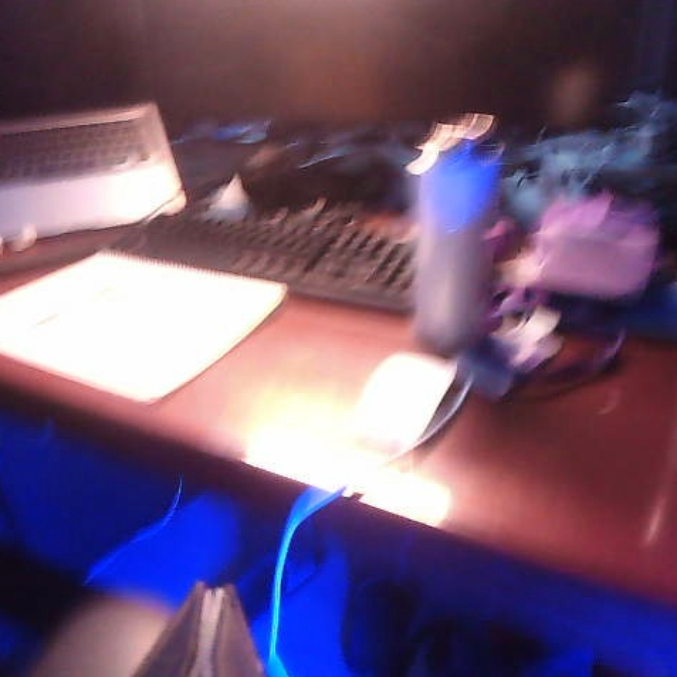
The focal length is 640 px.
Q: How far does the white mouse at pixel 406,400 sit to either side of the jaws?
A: 11.0 centimetres to the right.
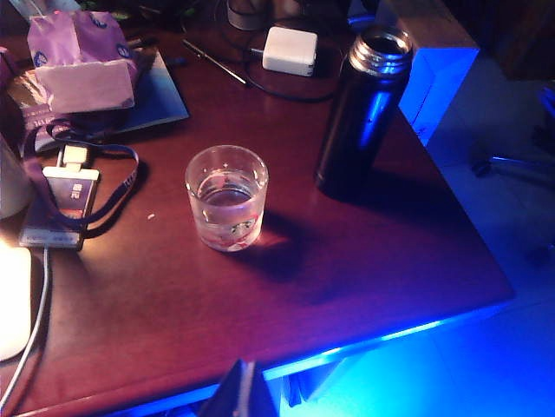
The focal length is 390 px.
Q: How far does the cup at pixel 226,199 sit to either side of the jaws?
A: 5.8 centimetres to the left.
